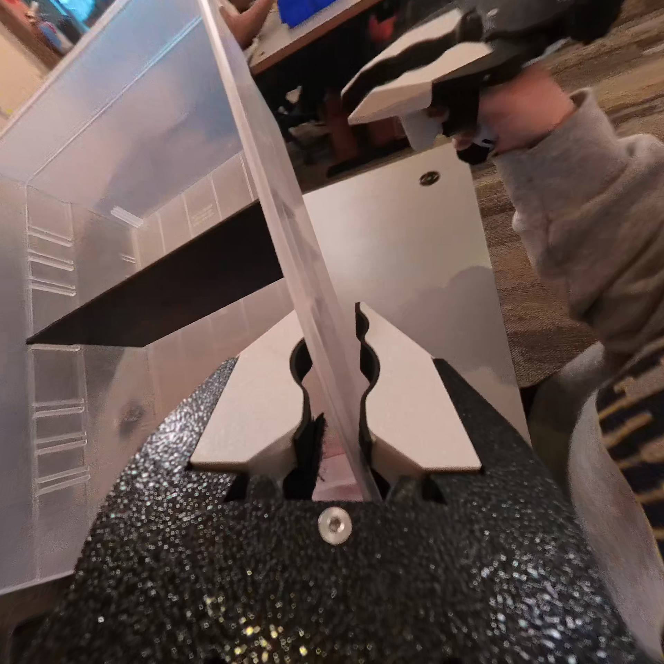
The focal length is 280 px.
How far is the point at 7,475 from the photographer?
166 mm

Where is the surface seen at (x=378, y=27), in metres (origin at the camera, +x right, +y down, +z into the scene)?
(0.223, -1.461, 1.338)

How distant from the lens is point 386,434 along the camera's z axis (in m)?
0.070

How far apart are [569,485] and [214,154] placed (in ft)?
1.492

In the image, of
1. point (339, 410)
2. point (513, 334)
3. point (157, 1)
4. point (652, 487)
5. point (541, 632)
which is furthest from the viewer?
point (513, 334)

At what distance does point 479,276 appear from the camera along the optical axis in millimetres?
374

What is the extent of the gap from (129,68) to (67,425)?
9.65 inches

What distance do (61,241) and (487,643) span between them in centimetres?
33.9

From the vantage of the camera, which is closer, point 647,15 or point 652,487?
point 652,487

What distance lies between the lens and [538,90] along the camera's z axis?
21.3 centimetres

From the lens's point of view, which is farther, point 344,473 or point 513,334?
point 513,334

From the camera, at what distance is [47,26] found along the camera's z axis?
7.104 ft

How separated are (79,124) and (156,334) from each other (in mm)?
160

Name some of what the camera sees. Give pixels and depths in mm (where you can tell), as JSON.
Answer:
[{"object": "patterned carpet", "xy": [560, 323], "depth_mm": 939}, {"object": "grey sleeve", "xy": [603, 222], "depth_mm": 244}, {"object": "bench", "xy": [402, 251], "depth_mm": 444}, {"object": "clear plastic bin", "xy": [118, 144]}, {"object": "flat black divider", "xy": [168, 291], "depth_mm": 187}]

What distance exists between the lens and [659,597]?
19.3cm

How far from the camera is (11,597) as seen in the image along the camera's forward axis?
1.346ft

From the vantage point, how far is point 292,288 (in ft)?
0.329

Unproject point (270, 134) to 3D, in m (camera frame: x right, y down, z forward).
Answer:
(-0.034, -0.110, 0.154)
